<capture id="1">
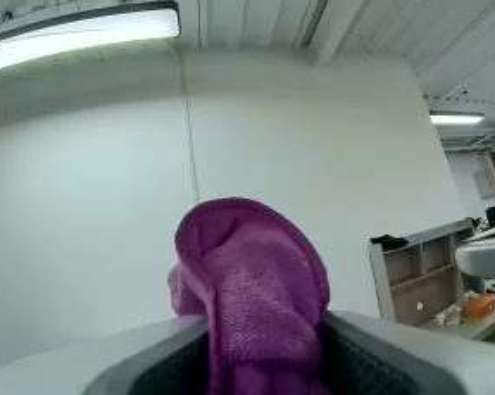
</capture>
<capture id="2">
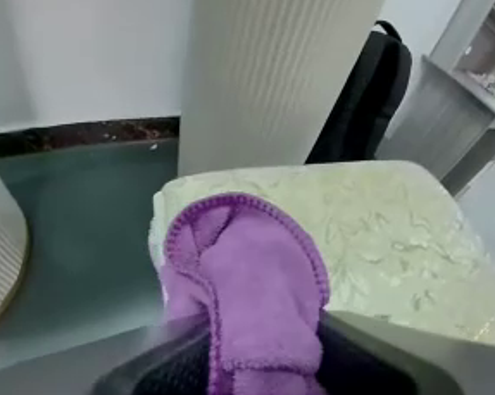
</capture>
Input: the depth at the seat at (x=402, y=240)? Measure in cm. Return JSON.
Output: {"value_cm": 21}
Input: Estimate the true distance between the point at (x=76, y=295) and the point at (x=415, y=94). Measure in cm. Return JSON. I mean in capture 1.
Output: {"value_cm": 278}
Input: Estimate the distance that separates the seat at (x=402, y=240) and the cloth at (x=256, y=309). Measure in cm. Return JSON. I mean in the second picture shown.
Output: {"value_cm": 17}
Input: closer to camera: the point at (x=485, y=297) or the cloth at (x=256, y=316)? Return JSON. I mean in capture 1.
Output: {"value": "cloth at (x=256, y=316)"}
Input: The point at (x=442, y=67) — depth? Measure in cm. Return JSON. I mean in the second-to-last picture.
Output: {"value_cm": 213}
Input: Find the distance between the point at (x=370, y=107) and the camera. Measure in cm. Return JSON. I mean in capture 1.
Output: {"value_cm": 173}
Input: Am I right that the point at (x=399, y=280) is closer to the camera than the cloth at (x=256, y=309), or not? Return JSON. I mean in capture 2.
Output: {"value": false}
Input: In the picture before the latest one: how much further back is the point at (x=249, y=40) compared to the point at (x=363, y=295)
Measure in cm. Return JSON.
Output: {"value_cm": 28}
